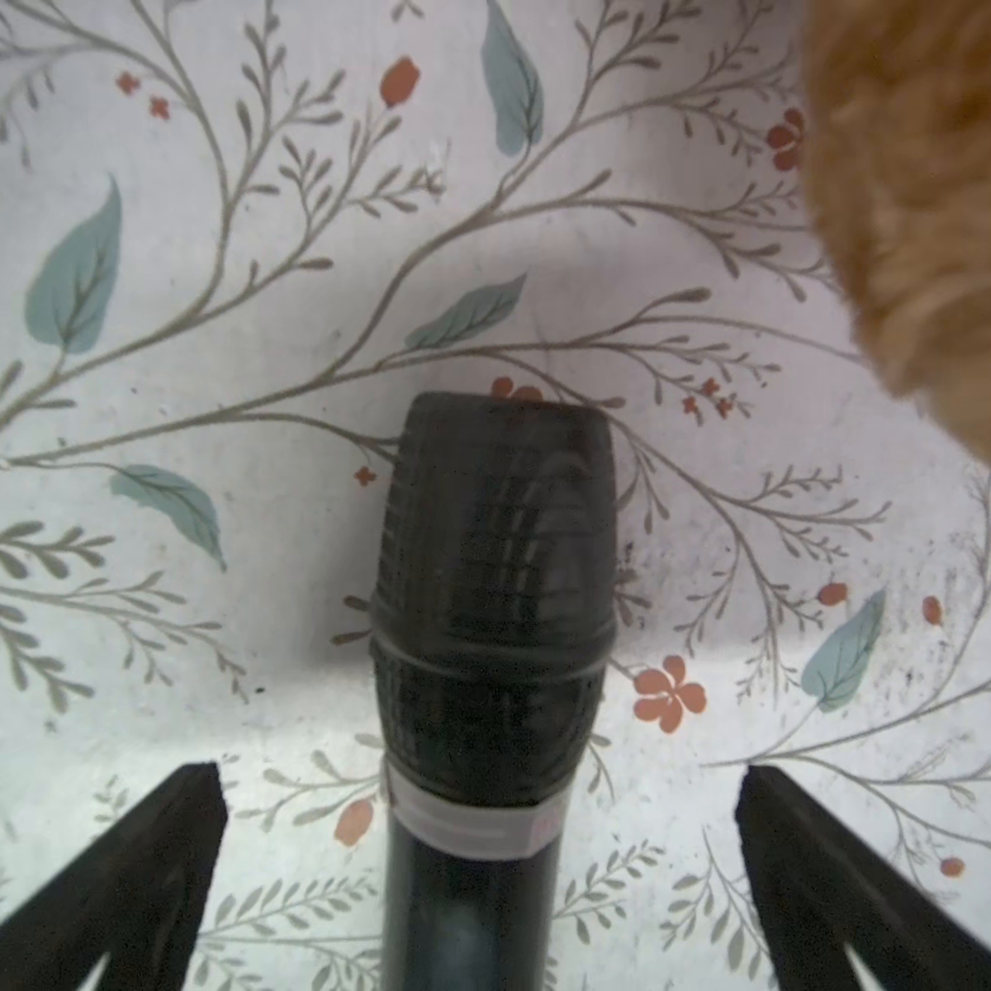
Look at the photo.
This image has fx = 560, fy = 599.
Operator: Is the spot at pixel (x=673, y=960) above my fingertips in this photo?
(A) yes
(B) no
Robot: (B) no
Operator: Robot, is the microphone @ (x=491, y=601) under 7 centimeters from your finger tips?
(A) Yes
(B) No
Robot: (A) Yes
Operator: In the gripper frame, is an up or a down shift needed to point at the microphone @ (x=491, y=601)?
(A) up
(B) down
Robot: (A) up
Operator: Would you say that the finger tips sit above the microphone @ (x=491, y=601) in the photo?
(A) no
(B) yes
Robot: (A) no
